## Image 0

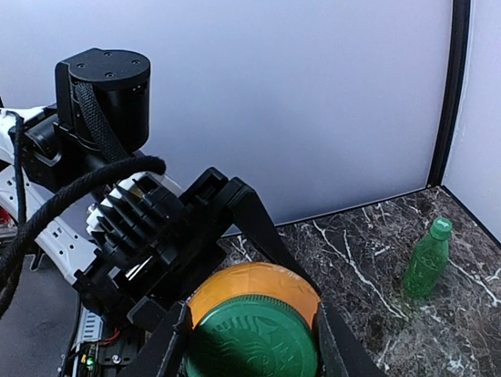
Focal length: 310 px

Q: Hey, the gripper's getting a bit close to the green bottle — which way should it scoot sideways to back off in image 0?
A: left
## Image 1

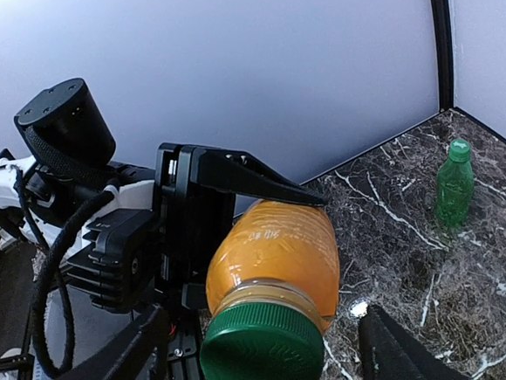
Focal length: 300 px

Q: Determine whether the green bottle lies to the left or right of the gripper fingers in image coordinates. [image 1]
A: right
